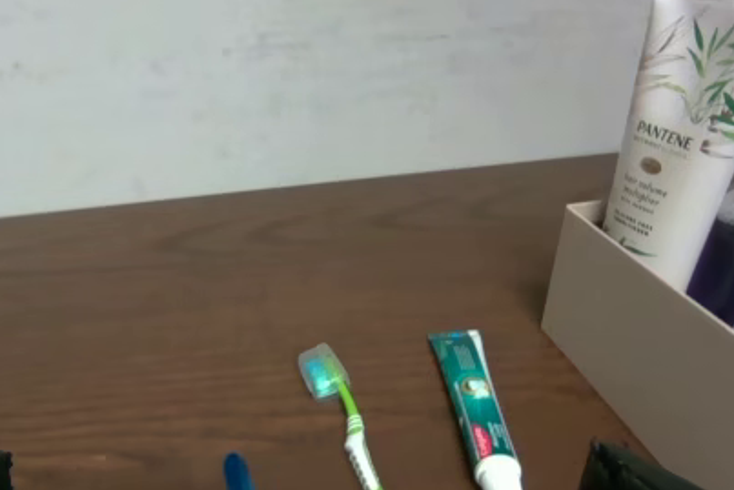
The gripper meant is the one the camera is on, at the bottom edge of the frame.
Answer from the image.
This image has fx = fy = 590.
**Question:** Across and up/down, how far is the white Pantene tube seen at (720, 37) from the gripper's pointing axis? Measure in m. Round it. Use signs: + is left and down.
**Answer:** -0.19, -0.05

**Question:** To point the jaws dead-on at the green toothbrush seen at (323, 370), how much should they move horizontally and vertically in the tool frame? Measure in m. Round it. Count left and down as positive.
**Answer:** -0.02, 0.14

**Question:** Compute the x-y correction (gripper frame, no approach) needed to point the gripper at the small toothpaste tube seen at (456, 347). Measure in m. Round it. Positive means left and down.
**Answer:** -0.11, 0.13

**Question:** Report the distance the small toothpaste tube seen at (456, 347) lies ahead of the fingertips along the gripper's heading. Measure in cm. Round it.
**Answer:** 24

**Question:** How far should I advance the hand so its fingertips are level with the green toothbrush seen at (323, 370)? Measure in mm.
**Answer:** 228

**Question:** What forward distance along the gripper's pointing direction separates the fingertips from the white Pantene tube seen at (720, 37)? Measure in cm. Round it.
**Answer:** 21

